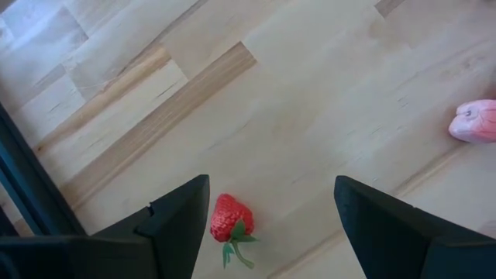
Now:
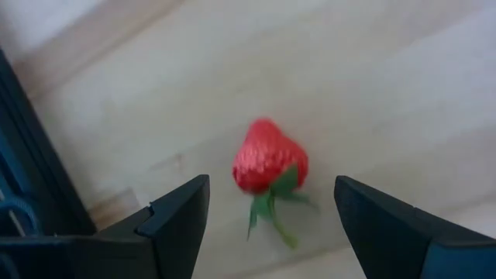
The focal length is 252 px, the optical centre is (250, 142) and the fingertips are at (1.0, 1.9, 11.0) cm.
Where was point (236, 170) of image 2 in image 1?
[211, 229]
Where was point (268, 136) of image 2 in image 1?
[226, 205]
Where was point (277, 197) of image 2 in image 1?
[238, 240]
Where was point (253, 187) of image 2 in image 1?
[221, 237]
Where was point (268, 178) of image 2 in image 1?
[229, 230]
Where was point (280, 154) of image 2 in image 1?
[233, 215]
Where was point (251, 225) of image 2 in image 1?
[225, 261]
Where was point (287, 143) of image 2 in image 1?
[237, 207]
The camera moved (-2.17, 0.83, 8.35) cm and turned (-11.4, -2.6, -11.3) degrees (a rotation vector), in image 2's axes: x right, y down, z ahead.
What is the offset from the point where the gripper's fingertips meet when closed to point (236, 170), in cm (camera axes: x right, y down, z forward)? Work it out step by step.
Match in image 1: (211, 229)
Lens distortion: small
Corrected for the turn = (211, 229) rotated by (11.4, 2.6, 11.3) degrees = (213, 168)
Shift in x = 213 - 236 = -23 px
Pixels from centre = 213 - 250 = -37 px
Depth = (focal length * move right - pixels from centre * move ahead) / shift = (252 * (-2.17) - (-37) * 8.35) / (-23) = (-546.84 - (-308.95)) / (-23) = -237.89 / (-23) = 10.3 cm
Right of the camera = (x - centre x) * depth / focal length = (236 - 250) * 10.3 / 252 = -0.6 cm
Down from the camera = (y - centre y) * depth / focal length = (170 - 142) * 10.3 / 252 = 1.1 cm
From the fingertips = (right, down, depth) - fingertips = (-0.6, 1.1, 10.3) - (1.0, 1.9, 11.0) = (-1.6, -0.8, -0.7) cm
Is that point where the fingertips would close? yes
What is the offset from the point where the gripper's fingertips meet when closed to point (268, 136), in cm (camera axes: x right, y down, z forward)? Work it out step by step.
Match in image 1: (226, 205)
Lens distortion: small
Corrected for the turn = (226, 205) rotated by (11.4, 2.6, 11.3) degrees = (231, 149)
Shift in x = 231 - 268 = -37 px
Pixels from centre = 231 - 250 = -19 px
Depth = (focal length * move right - pixels from centre * move ahead) / shift = (252 * (-2.17) - (-19) * 8.35) / (-37) = (-546.84 - (-158.65)) / (-37) = -388.19 / (-37) = 10.5 cm
Right of the camera = (x - centre x) * depth / focal length = (268 - 250) * 10.5 / 252 = 0.8 cm
Down from the camera = (y - centre y) * depth / focal length = (136 - 142) * 10.5 / 252 = -0.2 cm
From the fingertips = (right, down, depth) - fingertips = (0.8, -0.2, 10.5) - (1.0, 1.9, 11.0) = (-0.2, -2.1, -0.5) cm
Is that point where the fingertips would close? no
